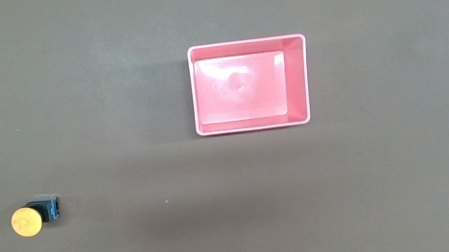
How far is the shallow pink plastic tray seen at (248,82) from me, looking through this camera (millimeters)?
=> 523 millimeters.
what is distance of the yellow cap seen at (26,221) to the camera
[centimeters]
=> 47.0 centimeters.
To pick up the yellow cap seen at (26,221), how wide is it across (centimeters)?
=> 3.8 centimeters.
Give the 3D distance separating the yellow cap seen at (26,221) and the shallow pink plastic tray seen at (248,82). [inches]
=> 13.8 inches.
